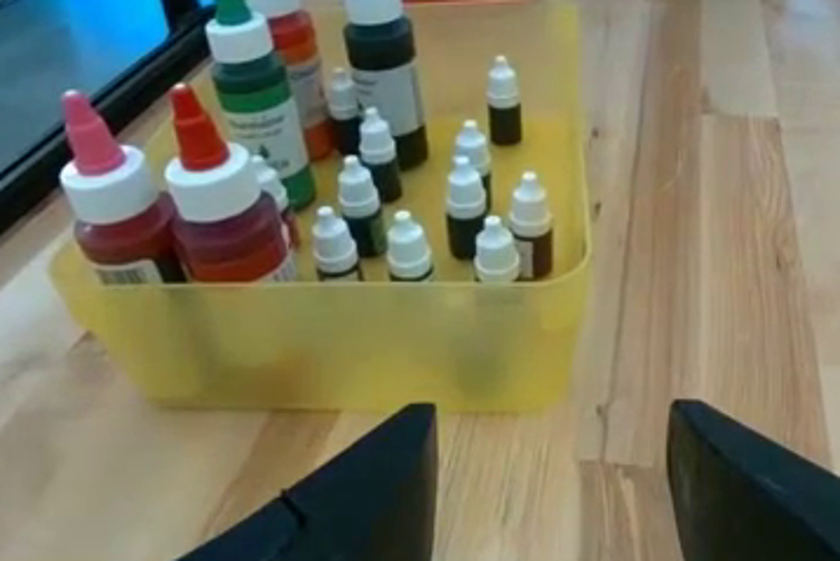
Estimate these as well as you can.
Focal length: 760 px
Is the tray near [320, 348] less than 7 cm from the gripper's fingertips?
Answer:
No
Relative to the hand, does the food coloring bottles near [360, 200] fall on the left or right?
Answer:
Left
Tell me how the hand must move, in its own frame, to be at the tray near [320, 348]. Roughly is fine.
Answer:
Left 7 cm, down 5 cm and forward 14 cm
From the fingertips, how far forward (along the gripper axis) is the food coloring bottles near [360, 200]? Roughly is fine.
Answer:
Approx. 23 cm
